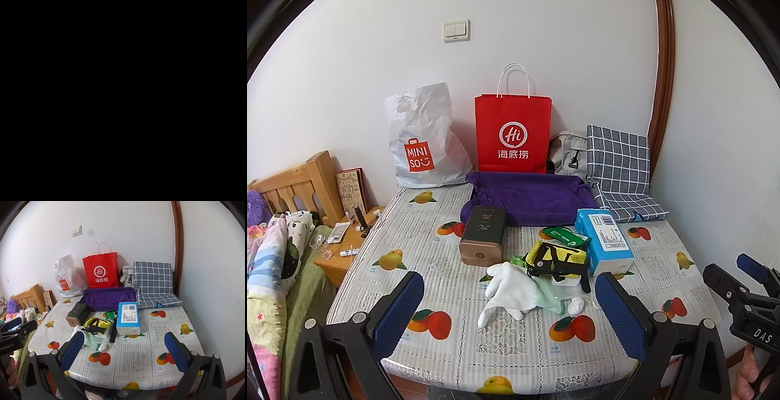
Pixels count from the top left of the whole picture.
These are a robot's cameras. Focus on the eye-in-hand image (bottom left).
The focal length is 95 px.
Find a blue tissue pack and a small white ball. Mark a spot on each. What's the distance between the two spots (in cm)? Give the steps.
Blue tissue pack: at (128, 318), depth ≈ 37.8 cm
Small white ball: at (102, 347), depth ≈ 31.5 cm
Gap in the image plane ≈ 13.9 cm
Depth gap = 37.8 - 31.5 = 6.3 cm
Total distance = √(gap in the image plane² + depth gap²) = √(13.9² + 6.3²) = 15.3 cm
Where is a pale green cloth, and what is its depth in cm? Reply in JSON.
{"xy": [90, 341], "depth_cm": 33.5}
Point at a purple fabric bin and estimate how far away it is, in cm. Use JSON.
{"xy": [109, 297], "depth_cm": 61.7}
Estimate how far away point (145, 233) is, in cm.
54.6
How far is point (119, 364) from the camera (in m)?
0.279
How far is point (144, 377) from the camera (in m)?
0.231
